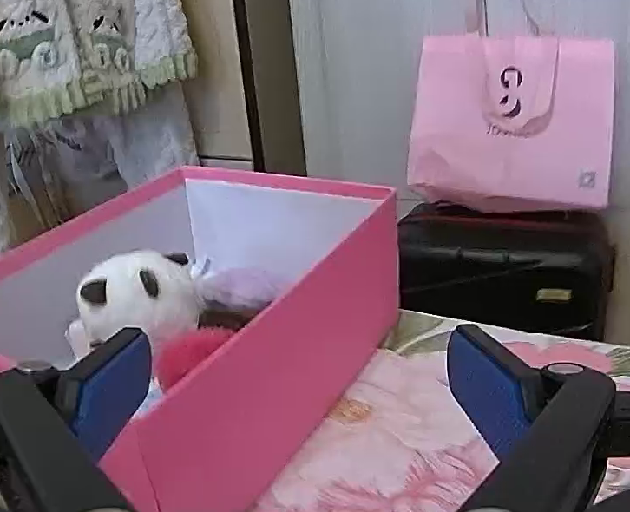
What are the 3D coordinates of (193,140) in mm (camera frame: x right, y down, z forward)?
(-272, -256, 1409)

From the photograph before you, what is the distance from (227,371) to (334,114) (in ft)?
2.984

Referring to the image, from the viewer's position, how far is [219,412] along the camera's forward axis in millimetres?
296

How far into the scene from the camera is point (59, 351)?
1.483 ft

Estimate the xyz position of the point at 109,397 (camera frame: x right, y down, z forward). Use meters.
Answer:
(-0.036, 0.026, 0.109)

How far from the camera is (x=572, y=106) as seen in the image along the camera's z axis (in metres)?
0.880

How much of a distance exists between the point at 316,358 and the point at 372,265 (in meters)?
0.088

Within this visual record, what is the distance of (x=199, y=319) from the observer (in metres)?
0.423

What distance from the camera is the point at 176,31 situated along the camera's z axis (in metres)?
1.173

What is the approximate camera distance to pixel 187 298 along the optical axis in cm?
41.4

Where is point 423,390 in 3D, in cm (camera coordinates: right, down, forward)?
(7.3, 9.1, 42.6)

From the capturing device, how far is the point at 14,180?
151.3 cm

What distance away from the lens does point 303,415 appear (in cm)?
37.5

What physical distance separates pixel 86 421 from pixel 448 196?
0.927m

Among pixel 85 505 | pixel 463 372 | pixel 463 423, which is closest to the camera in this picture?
pixel 85 505

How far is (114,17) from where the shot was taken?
1127mm

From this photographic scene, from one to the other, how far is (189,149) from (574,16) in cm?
84.6

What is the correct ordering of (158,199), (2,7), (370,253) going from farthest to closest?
(2,7), (158,199), (370,253)

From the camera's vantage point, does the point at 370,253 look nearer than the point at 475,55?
Yes

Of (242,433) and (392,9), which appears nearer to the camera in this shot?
(242,433)

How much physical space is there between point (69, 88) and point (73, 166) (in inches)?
21.61

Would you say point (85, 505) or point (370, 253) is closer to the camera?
point (85, 505)

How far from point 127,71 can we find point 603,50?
2.786ft
